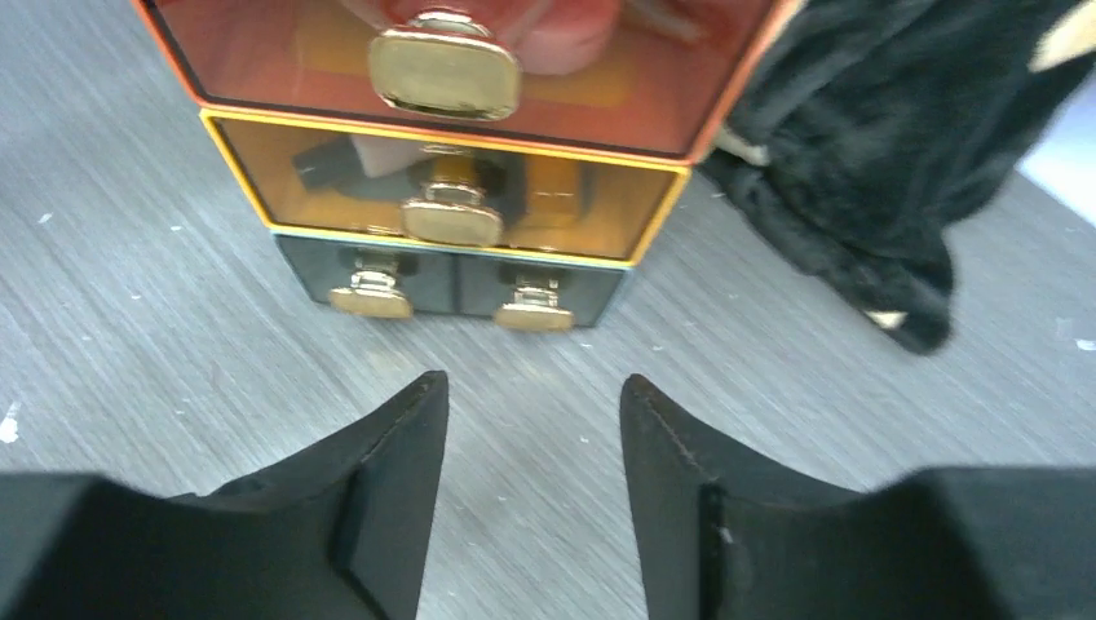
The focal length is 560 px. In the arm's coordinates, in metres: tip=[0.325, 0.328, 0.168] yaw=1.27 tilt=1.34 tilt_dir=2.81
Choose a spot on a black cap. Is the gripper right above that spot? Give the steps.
Black cap: pixel (328, 164)
Where the gripper would land: (497, 483)
Offset right in the image: about -0.071 m
Offset up in the image: about 0.087 m
Image right, in the arm's axes = (cos(yaw), sin(yaw)) = (cos(1.27), sin(1.27)) = (0.296, 0.955)
Image up, in the arm's axes = (-sin(yaw), cos(yaw)) = (-0.955, 0.296)
Move = offset right * image right + offset up * image up = -0.071 * (0.296, 0.955) + 0.087 * (-0.955, 0.296) = (-0.104, -0.042) m
Goal = tip + move = (0.325, 0.328) + (-0.104, -0.042) = (0.221, 0.286) m
Distance to move = sqrt((-0.104)^2 + (-0.042)^2) = 0.112 m
Lined up (within 0.02 m)? 0.112 >= 0.02, so no
